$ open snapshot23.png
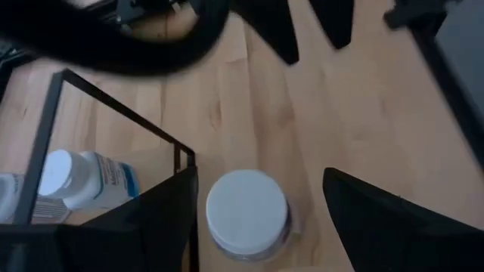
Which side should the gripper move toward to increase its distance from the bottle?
right

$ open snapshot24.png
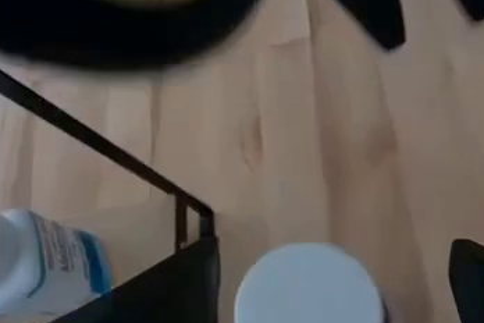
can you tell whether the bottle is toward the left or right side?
left

